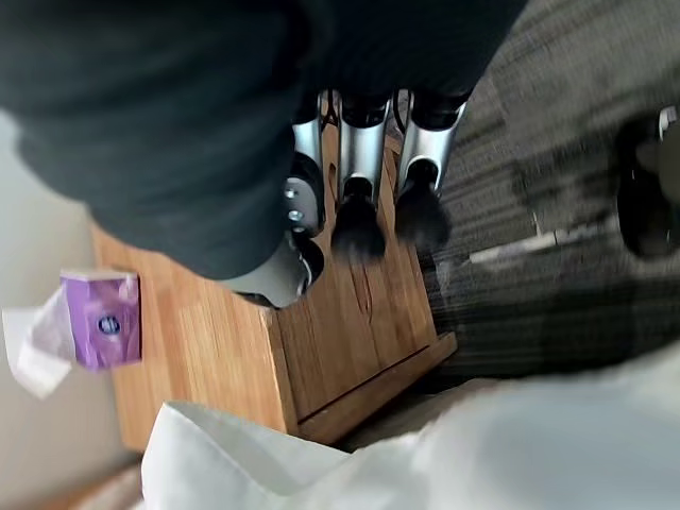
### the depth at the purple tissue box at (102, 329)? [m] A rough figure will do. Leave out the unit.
0.39

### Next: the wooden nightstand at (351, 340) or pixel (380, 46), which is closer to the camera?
pixel (380, 46)

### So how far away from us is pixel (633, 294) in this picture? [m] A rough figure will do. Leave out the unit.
0.51

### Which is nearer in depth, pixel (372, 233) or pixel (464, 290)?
pixel (372, 233)

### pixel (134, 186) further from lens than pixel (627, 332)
No

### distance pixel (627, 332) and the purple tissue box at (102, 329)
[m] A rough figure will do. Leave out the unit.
0.77

